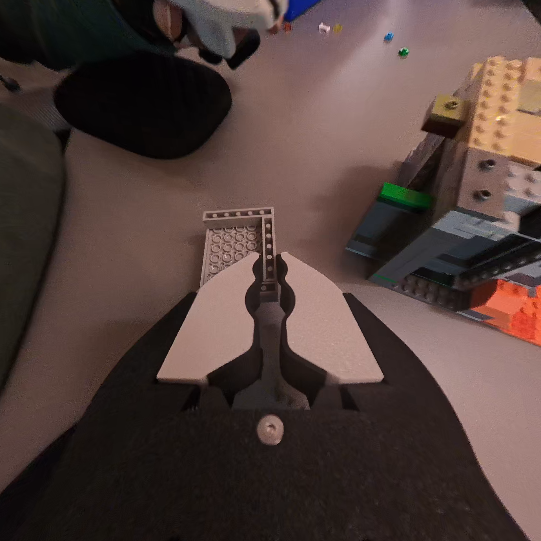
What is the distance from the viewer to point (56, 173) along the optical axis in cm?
20.4

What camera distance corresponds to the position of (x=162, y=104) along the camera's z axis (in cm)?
22.5

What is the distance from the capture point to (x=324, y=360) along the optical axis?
0.068 m

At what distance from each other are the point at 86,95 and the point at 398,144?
0.320 meters

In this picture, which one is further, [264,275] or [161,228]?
[161,228]

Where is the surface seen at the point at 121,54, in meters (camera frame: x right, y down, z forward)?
(-0.144, -0.209, 0.220)

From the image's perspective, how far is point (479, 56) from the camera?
0.872 feet

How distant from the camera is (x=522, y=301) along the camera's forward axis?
0.438ft

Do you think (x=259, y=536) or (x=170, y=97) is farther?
(x=170, y=97)

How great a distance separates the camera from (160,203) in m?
0.208

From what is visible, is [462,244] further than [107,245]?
No

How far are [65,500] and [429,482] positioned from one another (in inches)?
2.71

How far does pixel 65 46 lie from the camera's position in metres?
0.201

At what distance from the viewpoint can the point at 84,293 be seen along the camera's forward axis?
0.592 ft

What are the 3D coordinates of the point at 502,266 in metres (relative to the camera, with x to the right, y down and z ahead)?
(0.135, -0.002, 0.132)

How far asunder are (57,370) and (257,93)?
0.316 m

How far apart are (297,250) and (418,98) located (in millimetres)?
226
